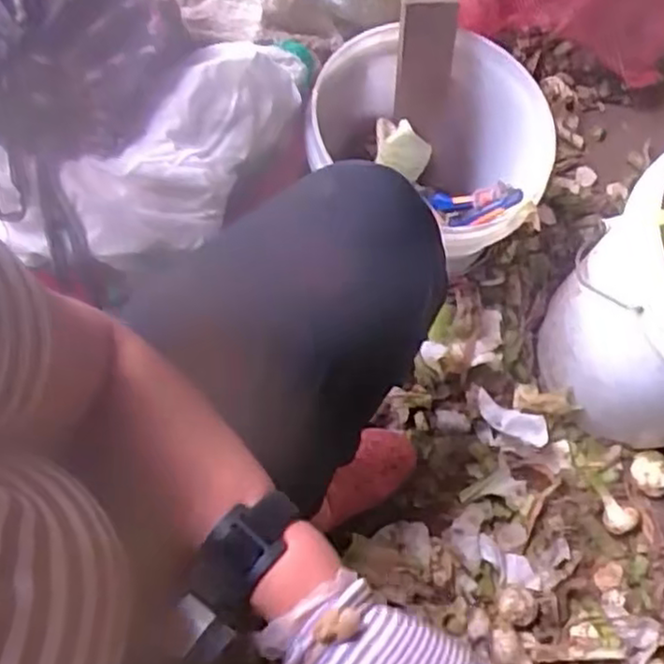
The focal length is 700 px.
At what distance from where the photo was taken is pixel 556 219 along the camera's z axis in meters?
0.855

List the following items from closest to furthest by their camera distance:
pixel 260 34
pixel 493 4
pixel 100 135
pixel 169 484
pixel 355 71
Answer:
1. pixel 169 484
2. pixel 100 135
3. pixel 260 34
4. pixel 355 71
5. pixel 493 4

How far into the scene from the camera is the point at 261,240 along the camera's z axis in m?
0.513

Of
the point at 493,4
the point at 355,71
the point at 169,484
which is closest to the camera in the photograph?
the point at 169,484

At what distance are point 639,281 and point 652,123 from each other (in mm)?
457

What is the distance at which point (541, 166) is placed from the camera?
74.4 centimetres

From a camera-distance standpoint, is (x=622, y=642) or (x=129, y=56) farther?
(x=622, y=642)

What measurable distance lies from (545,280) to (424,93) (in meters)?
0.255

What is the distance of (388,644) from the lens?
0.353 meters

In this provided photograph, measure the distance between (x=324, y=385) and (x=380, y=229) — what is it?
13.2 centimetres

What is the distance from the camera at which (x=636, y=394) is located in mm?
670

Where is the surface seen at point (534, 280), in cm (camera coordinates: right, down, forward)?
(23.4, -6.0, 81.4)

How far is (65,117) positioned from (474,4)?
1.599 ft

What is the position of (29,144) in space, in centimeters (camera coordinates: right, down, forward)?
(-23.6, -14.6, 54.9)

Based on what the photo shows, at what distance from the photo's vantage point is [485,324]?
794 mm

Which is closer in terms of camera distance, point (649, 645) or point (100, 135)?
point (100, 135)

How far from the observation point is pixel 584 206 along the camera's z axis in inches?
33.40

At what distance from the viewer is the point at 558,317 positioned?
0.761 metres

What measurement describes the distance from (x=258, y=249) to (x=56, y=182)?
0.581 feet

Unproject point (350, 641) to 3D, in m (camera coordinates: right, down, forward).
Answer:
(0.009, 0.152, 0.347)

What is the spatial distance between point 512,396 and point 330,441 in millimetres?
312

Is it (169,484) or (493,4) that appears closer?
(169,484)

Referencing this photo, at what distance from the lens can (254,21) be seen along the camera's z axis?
0.654m
